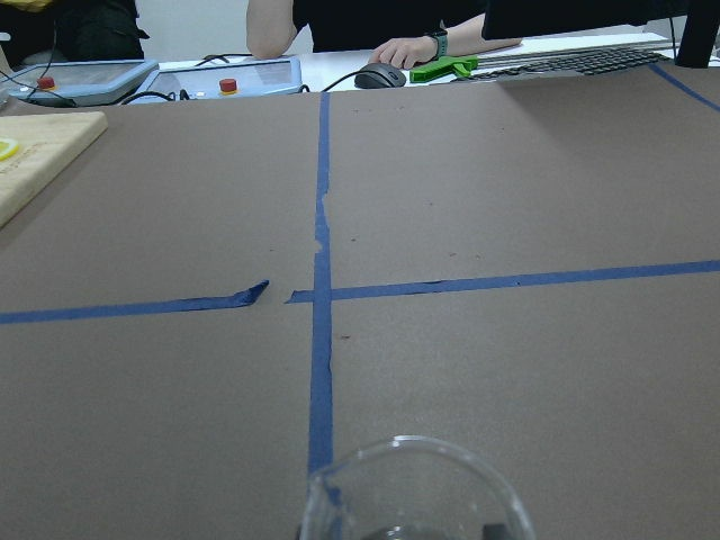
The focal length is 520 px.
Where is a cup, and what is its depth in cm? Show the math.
Position in the image: (408, 486)
Endpoints: (308, 487), (512, 487)
Apparent size = 512 - 308 = 204 px
Actual size ~ 7.7 cm
Depth = focal length * actual size / apparent size = 520 * 7.7 / 204 = 19.6 cm
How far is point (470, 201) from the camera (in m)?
0.388
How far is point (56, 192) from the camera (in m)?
0.431
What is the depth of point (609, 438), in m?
0.214
